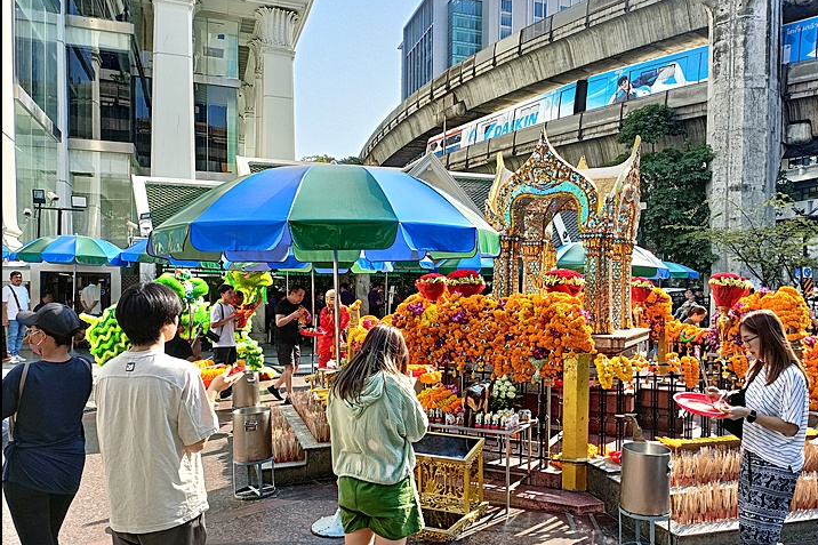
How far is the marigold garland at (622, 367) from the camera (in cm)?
568.0
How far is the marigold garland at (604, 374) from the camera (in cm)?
566.8
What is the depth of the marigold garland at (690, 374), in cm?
711.7
